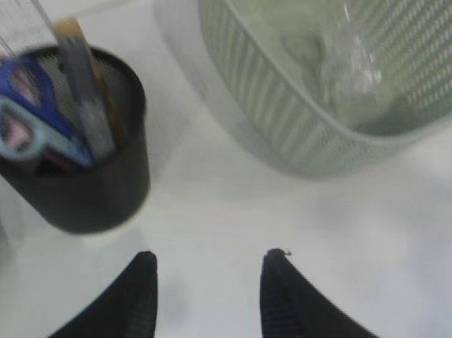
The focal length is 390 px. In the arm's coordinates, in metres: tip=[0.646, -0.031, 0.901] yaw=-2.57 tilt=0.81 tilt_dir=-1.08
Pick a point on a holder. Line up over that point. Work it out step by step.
Holder: pixel (100, 196)
Spot straight below the gripper: (187, 318)
Error right in the picture ~ -0.049 m
Error up in the picture ~ 0.052 m
Picture right, in the arm's axes = (cos(yaw), sin(yaw)) = (cos(-2.57), sin(-2.57)) = (-0.841, -0.541)
Picture up, in the arm's axes = (-sin(yaw), cos(yaw)) = (0.541, -0.841)
Move = error right * picture right + error up * picture up = -0.049 * (-0.841, -0.541) + 0.052 * (0.541, -0.841) = (0.069, -0.017) m
New position = tip + move = (0.646, -0.031) + (0.069, -0.017) = (0.715, -0.048) m
Length of the move = sqrt(0.069**2 + (-0.017)**2) = 0.071 m
Lined up to begin with (within 0.02 m)? 0.071 >= 0.02, so no
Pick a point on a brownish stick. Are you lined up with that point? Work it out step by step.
Brownish stick: pixel (68, 30)
Spot straight below the gripper: (187, 318)
Error right in the picture ~ -0.064 m
Error up in the picture ~ 0.115 m
Picture right, in the arm's axes = (cos(yaw), sin(yaw)) = (cos(-2.57), sin(-2.57)) = (-0.841, -0.541)
Picture up, in the arm's axes = (-sin(yaw), cos(yaw)) = (0.541, -0.841)
Move = error right * picture right + error up * picture up = -0.064 * (-0.841, -0.541) + 0.115 * (0.541, -0.841) = (0.116, -0.062) m
New position = tip + move = (0.646, -0.031) + (0.116, -0.062) = (0.762, -0.093) m
Length of the move = sqrt(0.116**2 + (-0.062)**2) = 0.132 m
Lined up (within 0.02 m)? 0.132 >= 0.02, so no
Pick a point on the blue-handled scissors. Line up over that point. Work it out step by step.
Blue-handled scissors: pixel (25, 118)
Spot straight below the gripper: (187, 318)
Error right in the picture ~ -0.082 m
Error up in the picture ~ 0.078 m
Picture right, in the arm's axes = (cos(yaw), sin(yaw)) = (cos(-2.57), sin(-2.57)) = (-0.841, -0.541)
Picture up, in the arm's axes = (-sin(yaw), cos(yaw)) = (0.541, -0.841)
Move = error right * picture right + error up * picture up = -0.082 * (-0.841, -0.541) + 0.078 * (0.541, -0.841) = (0.111, -0.021) m
New position = tip + move = (0.646, -0.031) + (0.111, -0.021) = (0.757, -0.052) m
Length of the move = sqrt(0.111**2 + (-0.021)**2) = 0.113 m
Lined up to begin with (within 0.02 m)? 0.113 >= 0.02, so no
